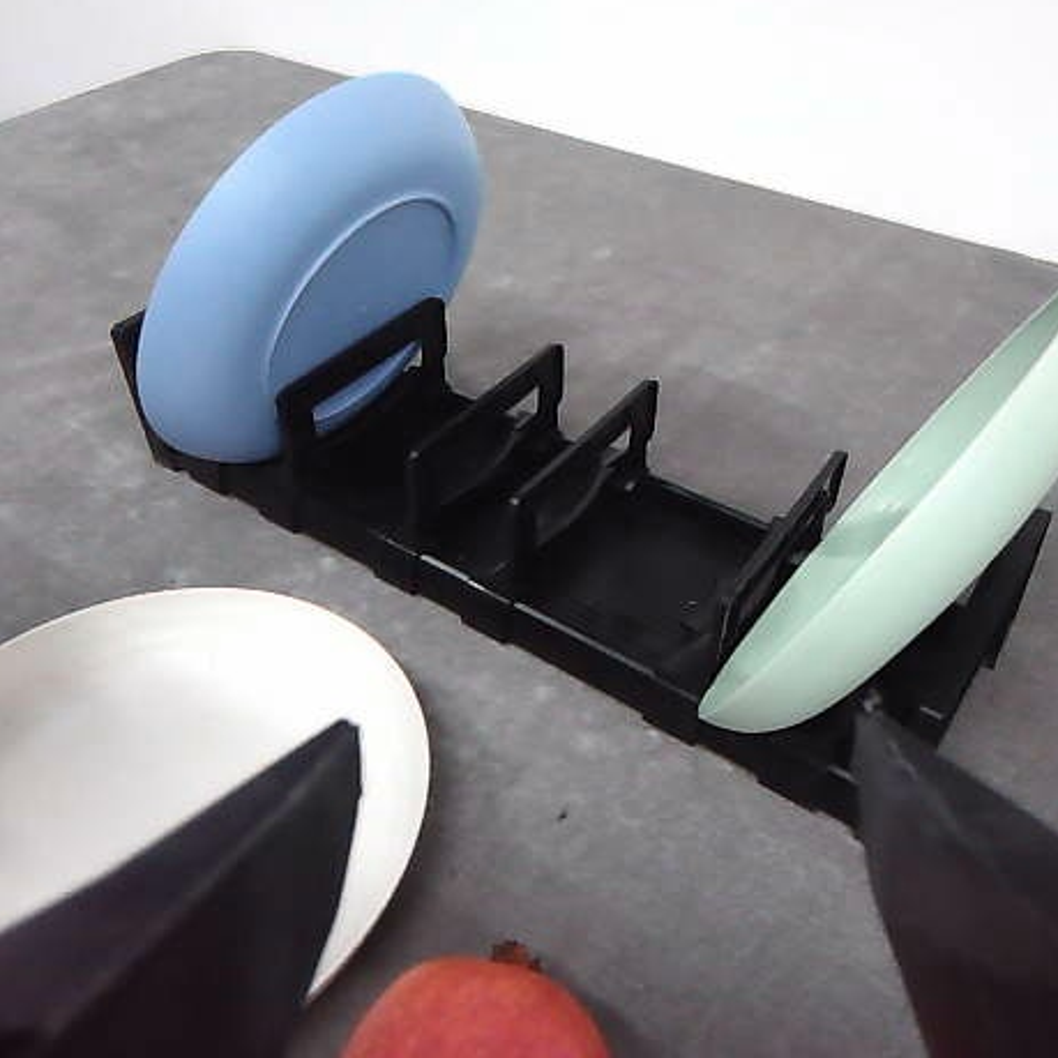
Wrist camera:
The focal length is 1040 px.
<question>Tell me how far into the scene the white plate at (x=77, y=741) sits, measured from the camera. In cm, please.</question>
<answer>40.2 cm</answer>
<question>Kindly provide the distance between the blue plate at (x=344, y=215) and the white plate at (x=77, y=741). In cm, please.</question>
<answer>22.7 cm</answer>
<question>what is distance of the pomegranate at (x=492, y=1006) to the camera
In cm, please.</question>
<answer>26.1 cm</answer>
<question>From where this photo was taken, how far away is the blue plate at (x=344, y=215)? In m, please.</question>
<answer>0.402 m</answer>
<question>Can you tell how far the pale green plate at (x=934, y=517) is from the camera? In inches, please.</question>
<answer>10.5 in</answer>
